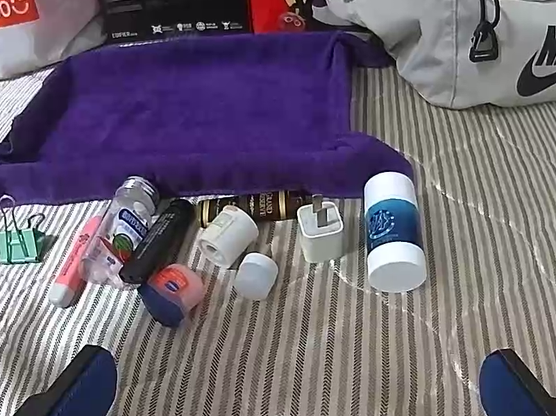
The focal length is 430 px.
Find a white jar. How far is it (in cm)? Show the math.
Pixel: (228, 235)
Endpoints: (207, 260), (247, 214)
Span in the image = √((247 - 207)² + (260 - 214)²) = 61 px
Physical span ≈ 4.0 cm
Depth = focal length × physical span / span in the image = 430 × 4.0 / 61 = 28.2 cm
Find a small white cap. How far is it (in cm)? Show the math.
Pixel: (257, 274)
Endpoints: (245, 298), (266, 255)
Span in the image = √((266 - 245)² + (298 - 255)²) = 48 px
Physical span ≈ 2.9 cm
Depth = focal length × physical span / span in the image = 430 × 2.9 / 48 = 26.0 cm
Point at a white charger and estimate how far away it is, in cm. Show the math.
Pixel: (321, 230)
Endpoints: (319, 201), (322, 262)
Span in the image = √((322 - 319)² + (262 - 201)²) = 61 px
Physical span ≈ 4.0 cm
Depth = focal length × physical span / span in the image = 430 × 4.0 / 61 = 28.2 cm
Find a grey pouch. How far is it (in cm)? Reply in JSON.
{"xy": [491, 12], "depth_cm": 31.1}
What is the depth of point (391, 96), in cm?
41.0
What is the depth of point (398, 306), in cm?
26.1
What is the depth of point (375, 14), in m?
0.357
